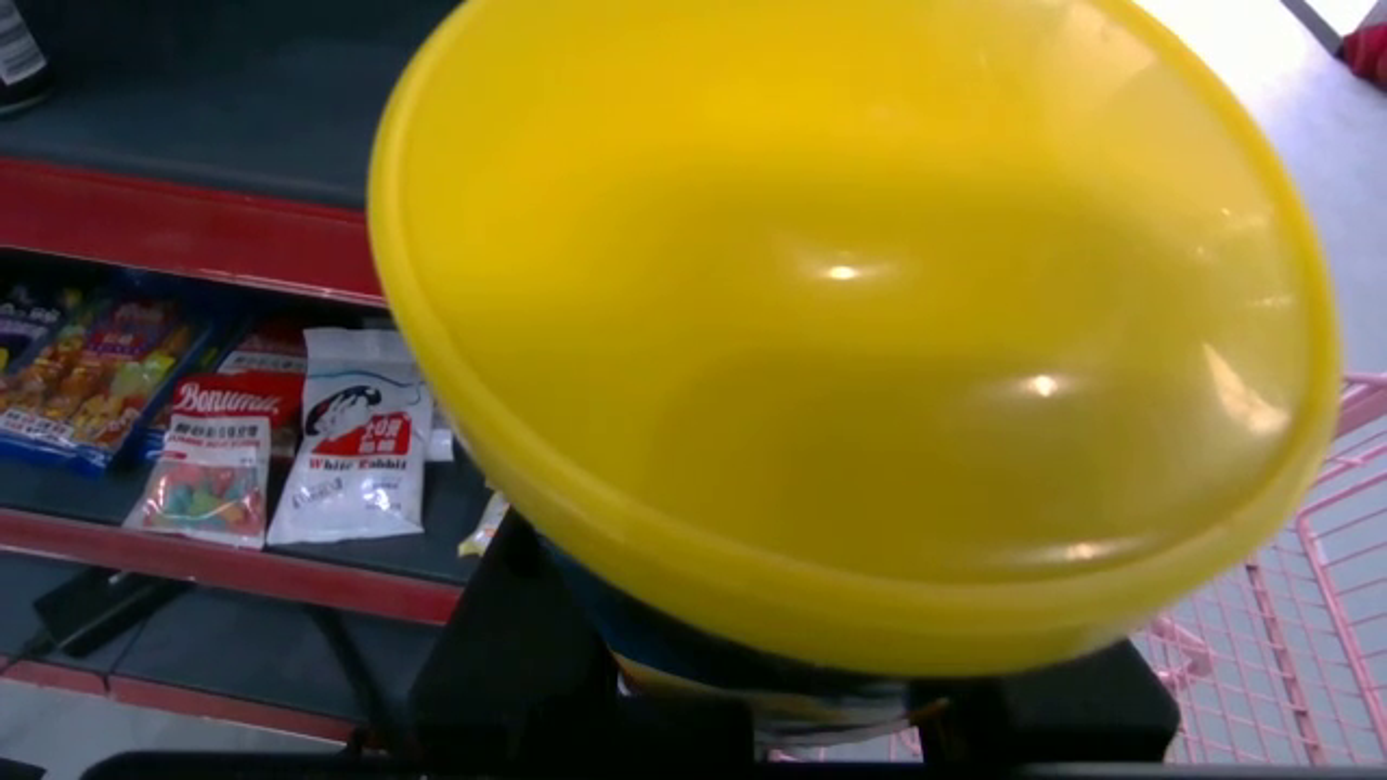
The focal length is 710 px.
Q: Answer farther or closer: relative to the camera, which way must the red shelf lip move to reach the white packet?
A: Farther
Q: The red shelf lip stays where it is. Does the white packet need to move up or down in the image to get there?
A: Up
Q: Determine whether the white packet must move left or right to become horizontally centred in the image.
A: Right
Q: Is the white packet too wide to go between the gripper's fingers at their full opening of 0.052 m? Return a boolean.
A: True
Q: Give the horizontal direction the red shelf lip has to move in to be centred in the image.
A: Right
